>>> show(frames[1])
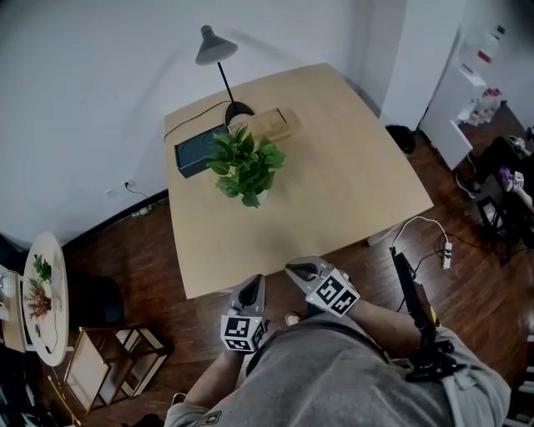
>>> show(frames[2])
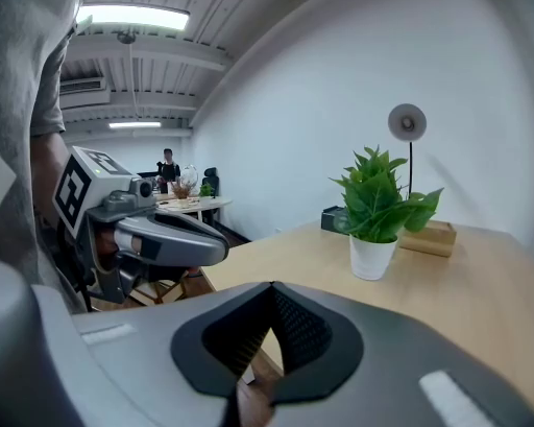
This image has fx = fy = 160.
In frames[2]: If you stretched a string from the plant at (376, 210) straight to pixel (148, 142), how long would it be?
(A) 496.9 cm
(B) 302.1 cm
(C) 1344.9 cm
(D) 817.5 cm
A
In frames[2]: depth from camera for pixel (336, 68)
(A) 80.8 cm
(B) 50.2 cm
A
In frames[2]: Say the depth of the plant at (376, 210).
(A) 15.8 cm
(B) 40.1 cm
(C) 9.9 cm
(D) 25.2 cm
D
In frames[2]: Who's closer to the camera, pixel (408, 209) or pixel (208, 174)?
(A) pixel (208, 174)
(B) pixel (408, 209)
B
